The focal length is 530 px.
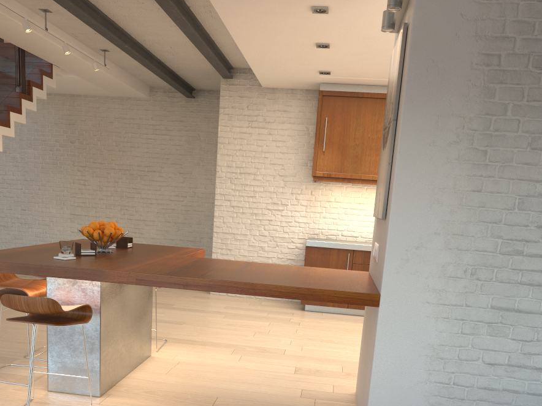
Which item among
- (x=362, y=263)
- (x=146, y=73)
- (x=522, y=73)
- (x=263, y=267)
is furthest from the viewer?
(x=146, y=73)

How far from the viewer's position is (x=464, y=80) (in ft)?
9.22

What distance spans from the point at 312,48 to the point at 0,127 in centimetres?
369

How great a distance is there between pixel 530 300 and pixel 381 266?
2.57 feet

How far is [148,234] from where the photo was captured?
922 centimetres

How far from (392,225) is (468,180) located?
1.41 ft

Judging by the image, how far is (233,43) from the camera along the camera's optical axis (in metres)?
6.37

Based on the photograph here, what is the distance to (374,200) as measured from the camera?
726cm

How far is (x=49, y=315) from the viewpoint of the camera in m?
3.20

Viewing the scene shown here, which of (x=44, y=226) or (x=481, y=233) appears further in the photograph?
(x=44, y=226)

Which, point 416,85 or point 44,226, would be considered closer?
point 416,85

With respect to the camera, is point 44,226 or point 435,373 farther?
point 44,226

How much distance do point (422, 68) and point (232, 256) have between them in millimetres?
5015

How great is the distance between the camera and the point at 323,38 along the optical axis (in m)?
5.16

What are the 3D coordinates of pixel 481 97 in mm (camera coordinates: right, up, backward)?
(1035, 506, -2799)

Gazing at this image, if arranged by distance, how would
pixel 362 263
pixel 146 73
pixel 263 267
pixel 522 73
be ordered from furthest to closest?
pixel 146 73 > pixel 362 263 > pixel 263 267 > pixel 522 73

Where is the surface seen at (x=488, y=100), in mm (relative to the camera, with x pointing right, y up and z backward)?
(1068, 491, -2796)

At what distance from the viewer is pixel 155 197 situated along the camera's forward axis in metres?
9.21

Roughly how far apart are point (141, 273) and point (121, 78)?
18.5 feet

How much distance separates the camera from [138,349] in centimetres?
408

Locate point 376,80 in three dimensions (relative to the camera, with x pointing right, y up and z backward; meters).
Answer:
(1.21, 1.38, -6.60)

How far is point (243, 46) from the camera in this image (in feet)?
18.3

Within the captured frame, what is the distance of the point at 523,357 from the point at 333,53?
3.69 meters
